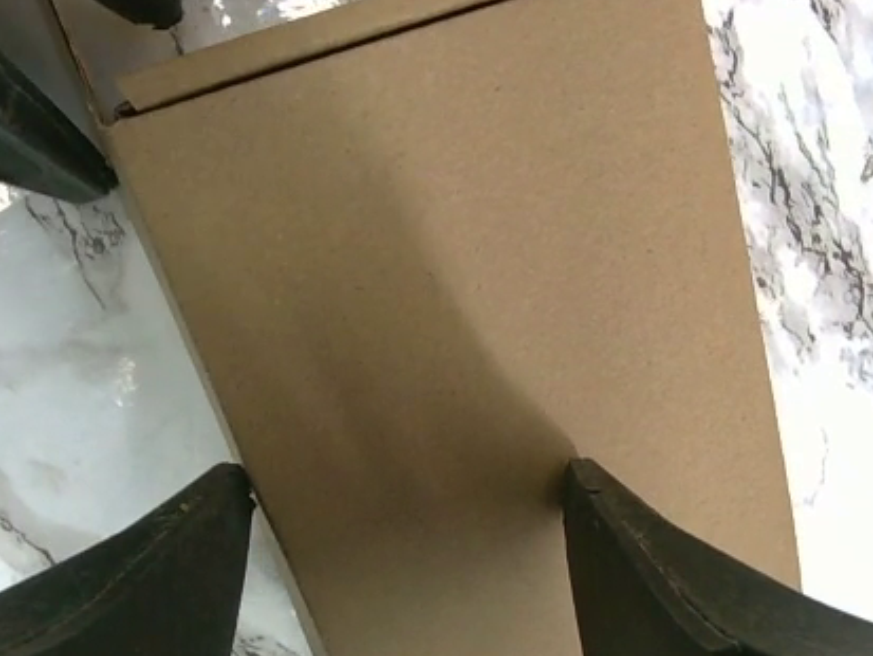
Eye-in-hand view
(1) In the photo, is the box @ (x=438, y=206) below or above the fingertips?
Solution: above
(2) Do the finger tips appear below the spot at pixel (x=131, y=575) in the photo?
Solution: no
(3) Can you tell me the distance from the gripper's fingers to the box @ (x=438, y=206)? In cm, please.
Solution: 4.9 centimetres
